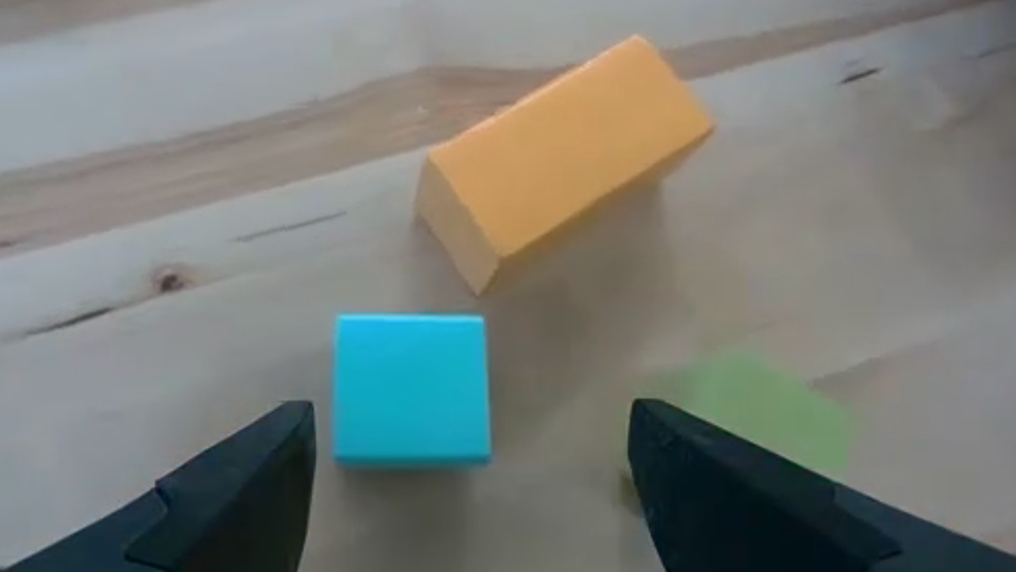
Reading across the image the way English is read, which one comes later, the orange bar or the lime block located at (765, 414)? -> the lime block
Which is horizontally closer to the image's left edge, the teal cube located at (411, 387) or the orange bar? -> the teal cube
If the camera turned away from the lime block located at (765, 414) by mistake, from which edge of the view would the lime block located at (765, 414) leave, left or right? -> right
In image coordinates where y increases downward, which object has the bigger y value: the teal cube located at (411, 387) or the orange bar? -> the teal cube
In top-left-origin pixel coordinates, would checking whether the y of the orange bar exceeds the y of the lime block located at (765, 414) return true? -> no
